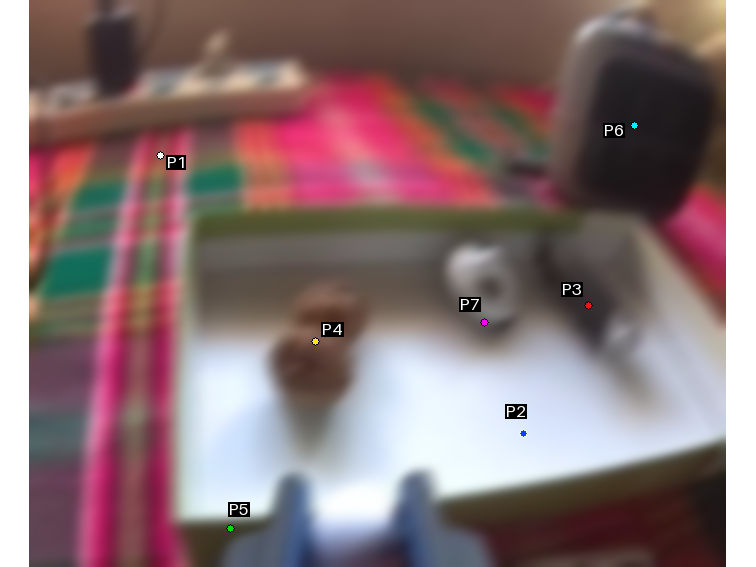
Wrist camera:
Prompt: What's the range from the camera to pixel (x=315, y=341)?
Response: 0.183 metres

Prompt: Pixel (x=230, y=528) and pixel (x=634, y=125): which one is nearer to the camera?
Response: Pixel (x=230, y=528)

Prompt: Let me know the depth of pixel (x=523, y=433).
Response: 0.196 metres

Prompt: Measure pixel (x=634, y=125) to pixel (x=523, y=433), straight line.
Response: 0.221 metres

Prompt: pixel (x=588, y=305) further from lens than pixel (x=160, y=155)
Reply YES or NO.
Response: NO

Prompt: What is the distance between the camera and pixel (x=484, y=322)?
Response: 0.241 metres

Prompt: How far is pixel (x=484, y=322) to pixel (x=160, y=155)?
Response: 0.248 metres

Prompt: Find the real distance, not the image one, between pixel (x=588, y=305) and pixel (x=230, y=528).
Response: 0.183 metres

